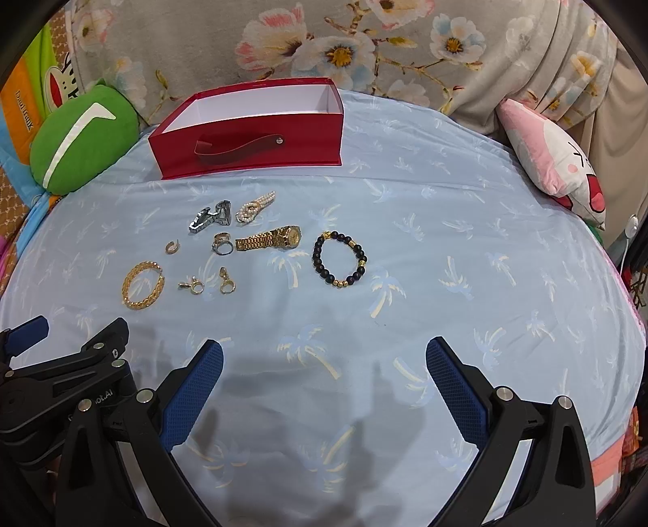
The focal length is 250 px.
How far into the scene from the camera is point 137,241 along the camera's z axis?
0.265 m

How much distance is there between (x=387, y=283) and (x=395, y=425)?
133 mm

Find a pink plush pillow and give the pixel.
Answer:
(555, 162)

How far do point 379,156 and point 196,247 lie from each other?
0.347 metres

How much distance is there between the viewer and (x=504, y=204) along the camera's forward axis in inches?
14.27

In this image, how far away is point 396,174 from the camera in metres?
0.382

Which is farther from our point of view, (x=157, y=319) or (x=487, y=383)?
(x=157, y=319)

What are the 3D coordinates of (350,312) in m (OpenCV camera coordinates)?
(0.022, 0.035, 0.219)

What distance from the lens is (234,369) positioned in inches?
7.10

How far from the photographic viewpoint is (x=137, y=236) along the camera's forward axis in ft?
0.887

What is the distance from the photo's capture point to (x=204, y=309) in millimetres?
213

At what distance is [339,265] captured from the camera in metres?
0.252

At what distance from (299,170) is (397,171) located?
0.539 feet

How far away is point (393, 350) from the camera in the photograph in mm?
197

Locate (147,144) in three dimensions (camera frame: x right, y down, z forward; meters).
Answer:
(-0.444, -0.320, 0.447)

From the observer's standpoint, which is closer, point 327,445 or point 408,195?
point 327,445

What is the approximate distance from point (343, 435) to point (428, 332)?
0.116 meters

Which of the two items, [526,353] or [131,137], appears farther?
[131,137]
